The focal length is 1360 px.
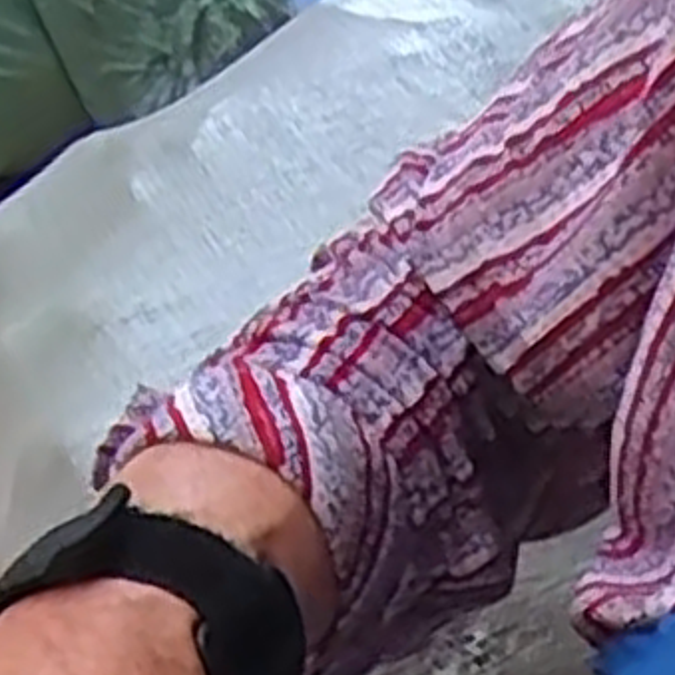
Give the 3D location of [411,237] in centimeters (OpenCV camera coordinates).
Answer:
(1.7, -2.4, 33.2)

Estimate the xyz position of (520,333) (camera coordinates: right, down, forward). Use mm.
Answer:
(40, -1, 307)

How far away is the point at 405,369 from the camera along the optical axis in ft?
1.029

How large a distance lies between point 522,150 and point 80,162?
75.9 centimetres

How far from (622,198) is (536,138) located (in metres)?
0.038

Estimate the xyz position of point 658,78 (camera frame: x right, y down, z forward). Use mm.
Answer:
(61, -49, 270)

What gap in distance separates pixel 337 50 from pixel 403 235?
690mm

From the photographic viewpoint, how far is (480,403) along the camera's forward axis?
33.1cm

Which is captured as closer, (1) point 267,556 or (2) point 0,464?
(1) point 267,556

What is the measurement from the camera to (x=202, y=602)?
239 millimetres

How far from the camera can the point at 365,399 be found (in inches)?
11.96

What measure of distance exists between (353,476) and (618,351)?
0.061 metres

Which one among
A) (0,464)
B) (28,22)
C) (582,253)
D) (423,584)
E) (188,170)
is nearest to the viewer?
(582,253)

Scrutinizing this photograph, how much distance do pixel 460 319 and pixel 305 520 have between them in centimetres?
7.2

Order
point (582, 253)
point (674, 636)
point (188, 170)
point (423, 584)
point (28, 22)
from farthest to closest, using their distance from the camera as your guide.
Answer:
point (28, 22), point (188, 170), point (423, 584), point (582, 253), point (674, 636)

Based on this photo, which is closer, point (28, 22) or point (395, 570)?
point (395, 570)

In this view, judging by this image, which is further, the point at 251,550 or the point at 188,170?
the point at 188,170

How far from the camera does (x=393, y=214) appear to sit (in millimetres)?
340

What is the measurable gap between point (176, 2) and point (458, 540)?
1493mm

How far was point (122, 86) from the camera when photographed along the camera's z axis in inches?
68.37

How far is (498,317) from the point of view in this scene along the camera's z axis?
31.4 cm

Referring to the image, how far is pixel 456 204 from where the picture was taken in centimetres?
32.4

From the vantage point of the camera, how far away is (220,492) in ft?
0.884
